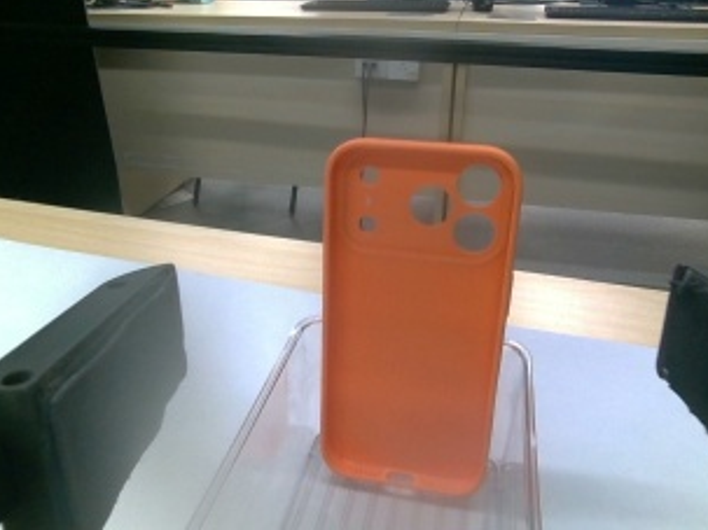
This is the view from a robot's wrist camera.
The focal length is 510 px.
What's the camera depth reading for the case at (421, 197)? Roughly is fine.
About 0.20 metres.

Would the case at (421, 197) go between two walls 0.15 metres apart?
Yes.

